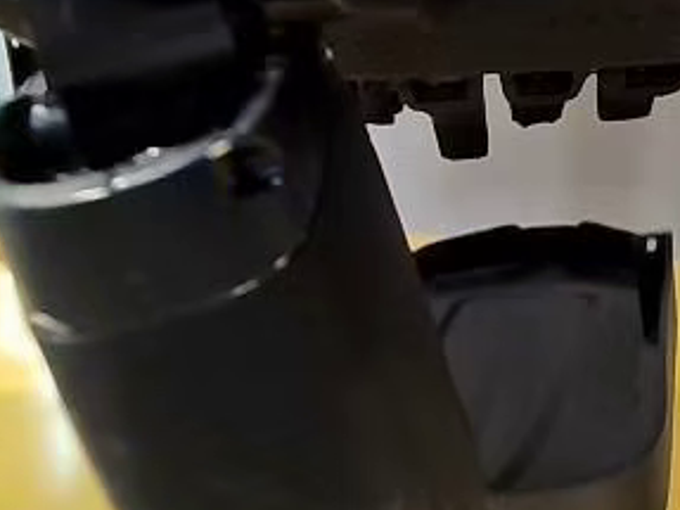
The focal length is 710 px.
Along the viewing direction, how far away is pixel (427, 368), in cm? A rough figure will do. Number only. 7
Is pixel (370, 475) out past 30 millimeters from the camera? yes
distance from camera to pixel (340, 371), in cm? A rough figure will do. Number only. 6
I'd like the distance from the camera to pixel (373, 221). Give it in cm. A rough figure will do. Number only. 6
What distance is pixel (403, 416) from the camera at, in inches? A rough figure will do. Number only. 3
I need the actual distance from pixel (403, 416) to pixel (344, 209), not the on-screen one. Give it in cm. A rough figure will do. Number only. 2
